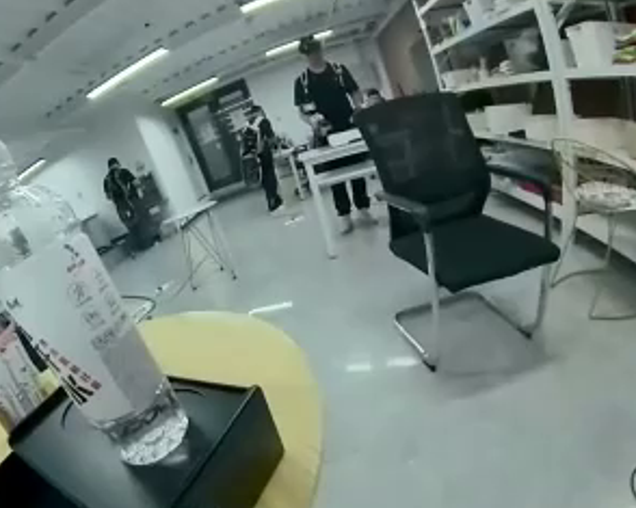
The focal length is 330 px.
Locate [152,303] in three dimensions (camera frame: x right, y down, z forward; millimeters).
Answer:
(-723, 197, 1321)

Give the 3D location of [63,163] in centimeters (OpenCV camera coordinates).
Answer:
(-417.6, -191.4, 469.6)

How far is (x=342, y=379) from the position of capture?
4.606 ft

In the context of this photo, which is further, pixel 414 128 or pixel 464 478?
pixel 414 128

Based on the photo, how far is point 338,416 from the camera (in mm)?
1209

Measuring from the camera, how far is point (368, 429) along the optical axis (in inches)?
44.40

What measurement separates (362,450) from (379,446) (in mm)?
62

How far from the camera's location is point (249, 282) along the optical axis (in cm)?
267.7

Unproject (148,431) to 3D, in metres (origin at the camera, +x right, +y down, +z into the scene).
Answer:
(-0.105, 0.114, 0.170)

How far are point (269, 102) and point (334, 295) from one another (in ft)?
15.381

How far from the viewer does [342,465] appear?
98.8 cm

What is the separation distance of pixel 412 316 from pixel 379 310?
19.8cm

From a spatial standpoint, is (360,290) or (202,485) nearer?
(202,485)

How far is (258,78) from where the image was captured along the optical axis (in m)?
5.655

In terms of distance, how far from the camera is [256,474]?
0.208 metres

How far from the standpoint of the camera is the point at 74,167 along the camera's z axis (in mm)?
4731

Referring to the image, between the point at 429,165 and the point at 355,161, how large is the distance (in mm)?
1605

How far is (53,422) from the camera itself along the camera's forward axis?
0.715 feet

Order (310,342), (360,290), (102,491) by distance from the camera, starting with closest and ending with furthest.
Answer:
(102,491)
(310,342)
(360,290)

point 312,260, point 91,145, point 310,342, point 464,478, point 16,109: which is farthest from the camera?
point 91,145

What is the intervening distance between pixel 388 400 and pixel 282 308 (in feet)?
3.422

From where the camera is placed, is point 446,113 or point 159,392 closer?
point 159,392

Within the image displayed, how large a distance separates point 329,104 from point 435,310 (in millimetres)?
2210
